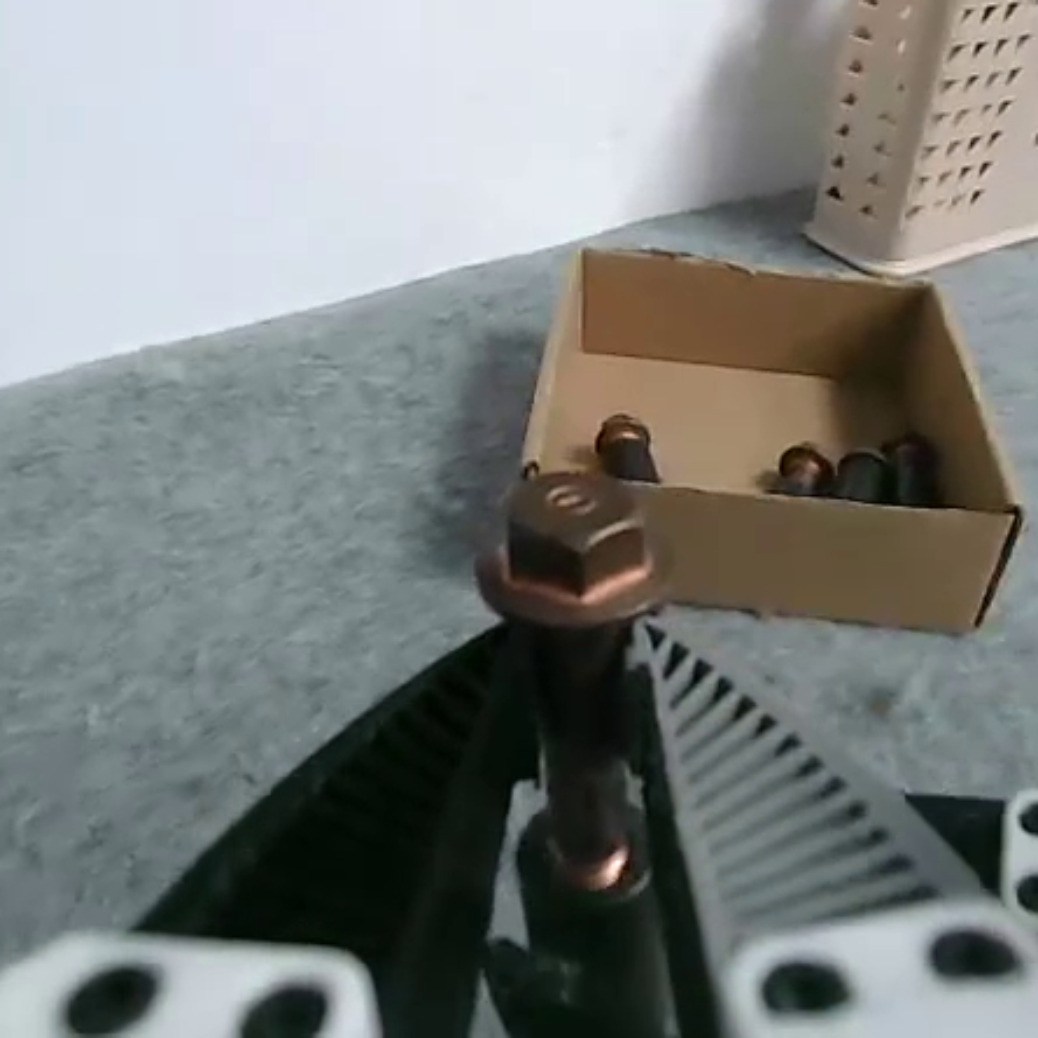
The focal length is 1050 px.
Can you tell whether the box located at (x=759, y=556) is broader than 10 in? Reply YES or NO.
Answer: NO
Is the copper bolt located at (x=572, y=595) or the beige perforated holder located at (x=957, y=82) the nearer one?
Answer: the copper bolt
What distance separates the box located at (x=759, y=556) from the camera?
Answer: ~0.329 m
